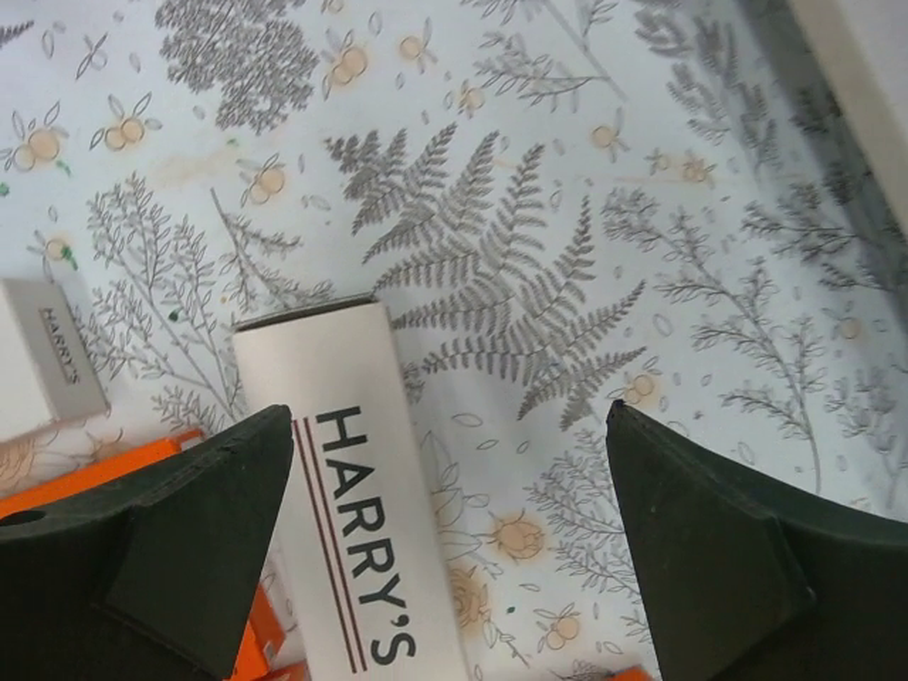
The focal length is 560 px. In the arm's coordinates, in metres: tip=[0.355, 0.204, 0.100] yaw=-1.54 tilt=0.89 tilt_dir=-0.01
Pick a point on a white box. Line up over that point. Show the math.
White box: at (51, 386)
Where the gripper would land: (443, 394)
Error right in the picture ≈ -0.143 m
Error up in the picture ≈ 0.006 m
Picture right, in the arm's axes = (cos(yaw), sin(yaw)) = (cos(-1.54), sin(-1.54)) = (0.031, -1.000)
Picture up, in the arm's axes = (-sin(yaw), cos(yaw)) = (1.000, 0.031)
Move = error right · picture right + error up · picture up = -0.143 · (0.031, -1.000) + 0.006 · (1.000, 0.031) = (0.002, 0.143) m
Goal = tip + move = (0.355, 0.204) + (0.002, 0.143) = (0.357, 0.347) m
Length of the move = √(0.002² + 0.143²) = 0.143 m
Lined up before moving (within 0.02 m)? 0.143 ≥ 0.02, so no
